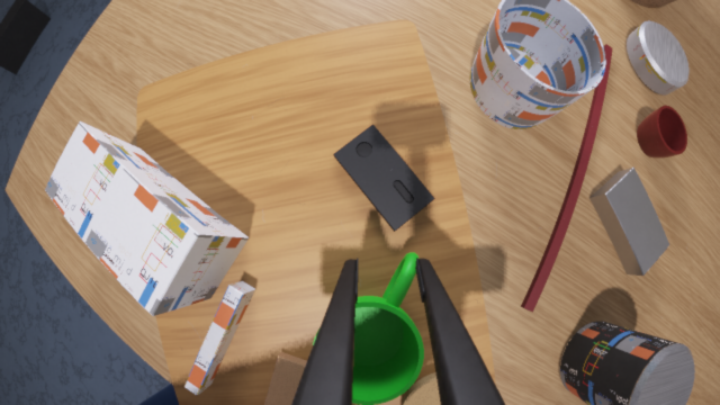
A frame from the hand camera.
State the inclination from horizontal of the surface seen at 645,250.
0°
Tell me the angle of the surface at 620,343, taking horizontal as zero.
90°
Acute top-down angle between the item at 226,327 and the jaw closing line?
63°
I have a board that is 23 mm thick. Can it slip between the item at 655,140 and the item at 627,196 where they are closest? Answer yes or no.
Yes
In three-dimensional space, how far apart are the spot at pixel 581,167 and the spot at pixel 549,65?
98 mm
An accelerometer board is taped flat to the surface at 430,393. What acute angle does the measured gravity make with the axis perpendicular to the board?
0°
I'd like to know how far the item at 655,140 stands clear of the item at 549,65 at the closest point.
104 mm
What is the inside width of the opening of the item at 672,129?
45 mm
